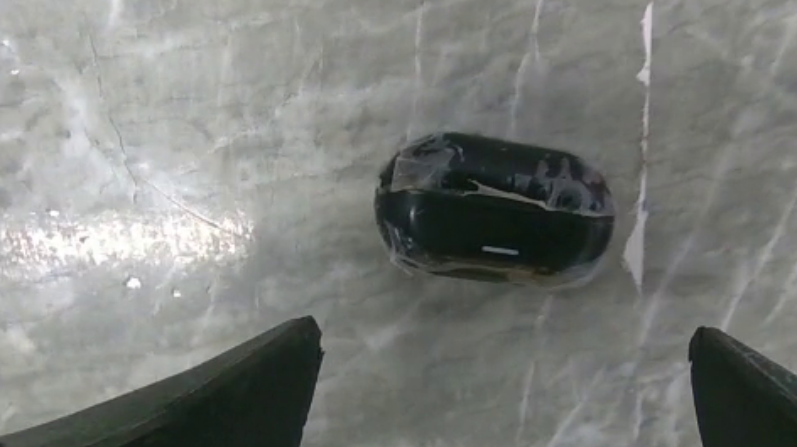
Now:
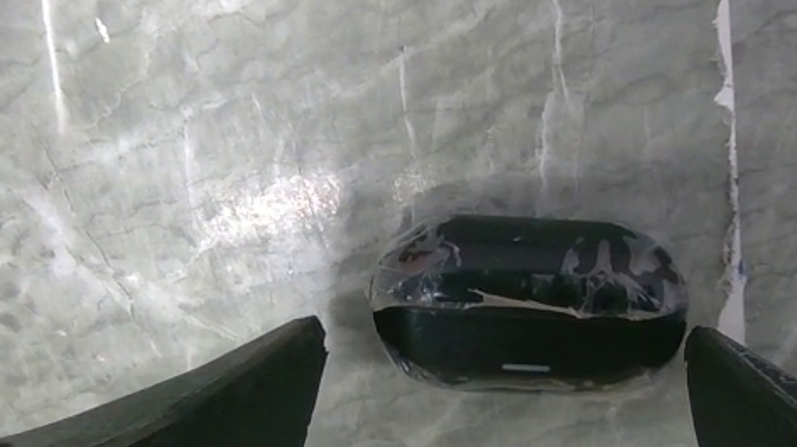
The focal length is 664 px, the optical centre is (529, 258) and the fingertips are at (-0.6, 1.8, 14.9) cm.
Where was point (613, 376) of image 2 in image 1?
[562, 264]
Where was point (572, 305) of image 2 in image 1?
[542, 199]
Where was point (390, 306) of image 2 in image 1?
[405, 188]
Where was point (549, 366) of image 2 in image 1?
[518, 250]
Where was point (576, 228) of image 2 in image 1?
[544, 149]
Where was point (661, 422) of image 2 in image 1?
[576, 331]
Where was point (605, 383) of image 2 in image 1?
[555, 270]
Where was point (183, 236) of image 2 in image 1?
[203, 132]
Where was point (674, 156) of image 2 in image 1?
[606, 113]
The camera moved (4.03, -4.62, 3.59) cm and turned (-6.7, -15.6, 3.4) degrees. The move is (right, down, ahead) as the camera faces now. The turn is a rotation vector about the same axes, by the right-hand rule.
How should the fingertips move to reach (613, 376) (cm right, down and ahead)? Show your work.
Same point in image 1: (562, 264)
Lens distortion: small
With the camera's turn undone = (562, 264) rotated by (6.7, 15.6, -3.4) degrees = (749, 176)
Disparity in y = 176 - 376 = -200 px
Pixels from centre = 176 - 258 = -82 px
Depth = (focal length * move down - pixels from centre * move ahead) / disparity = (664 * (-4.62) - (-82) * 3.59) / (-200) = (-3067.68 - (-294.38)) / (-200) = -2773.3 / (-200) = 13.9 cm
Right of the camera = (x - centre x) * depth / focal length = (613 - 529) * 13.9 / 664 = 1.8 cm
Down from the camera = (y - centre y) * depth / focal length = (376 - 258) * 13.9 / 664 = 2.5 cm
From the fingertips = (right, down, depth) - fingertips = (1.8, 2.5, 13.9) - (-0.6, 1.8, 14.9) = (2.4, 0.7, -1.0) cm
Between the fingers? maybe
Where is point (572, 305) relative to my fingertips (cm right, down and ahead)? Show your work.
Same point in image 1: (542, 199)
Lens distortion: small
With the camera's turn undone = (542, 199) rotated by (6.7, 15.6, -3.4) degrees = (724, 108)
Disparity in y = 108 - 305 = -197 px
Pixels from centre = 108 - 258 = -150 px
Depth = (focal length * move down - pixels from centre * move ahead) / disparity = (664 * (-4.62) - (-150) * 3.59) / (-197) = (-3067.68 - (-538.5)) / (-197) = -2529.18 / (-197) = 12.8 cm
Right of the camera = (x - centre x) * depth / focal length = (572 - 529) * 12.8 / 664 = 0.8 cm
Down from the camera = (y - centre y) * depth / focal length = (305 - 258) * 12.8 / 664 = 0.9 cm
From the fingertips = (right, down, depth) - fingertips = (0.8, 0.9, 12.8) - (-0.6, 1.8, 14.9) = (1.4, -0.9, -2.1) cm
Between the fingers? no
